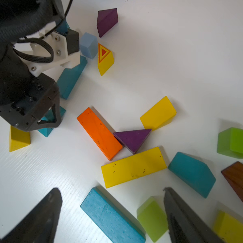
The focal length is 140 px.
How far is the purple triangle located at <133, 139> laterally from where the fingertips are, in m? 0.034 metres to the right.
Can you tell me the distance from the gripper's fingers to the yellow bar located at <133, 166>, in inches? About 4.4 inches.
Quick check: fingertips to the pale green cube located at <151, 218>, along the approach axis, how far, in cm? About 3.3 centimetres.
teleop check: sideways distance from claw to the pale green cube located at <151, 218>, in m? 0.049 metres to the right.
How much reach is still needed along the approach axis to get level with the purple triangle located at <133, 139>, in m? About 0.102 metres.
